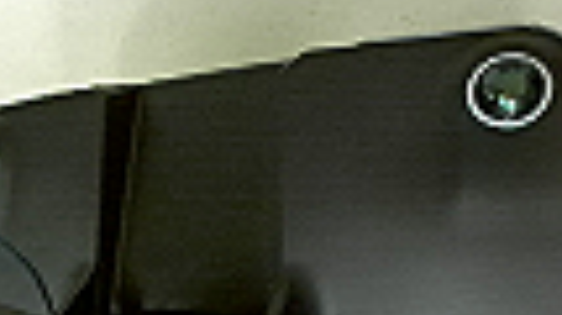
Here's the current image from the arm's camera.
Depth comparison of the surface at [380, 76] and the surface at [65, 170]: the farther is the surface at [65, 170].
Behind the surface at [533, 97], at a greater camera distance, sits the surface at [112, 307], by 13.3cm.
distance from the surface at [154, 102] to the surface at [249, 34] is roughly 26.3cm
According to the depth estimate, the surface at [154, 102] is 51.0cm from the camera.
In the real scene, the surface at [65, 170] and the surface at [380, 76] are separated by 32.8cm, point to point.
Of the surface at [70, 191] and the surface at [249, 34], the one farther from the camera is the surface at [249, 34].
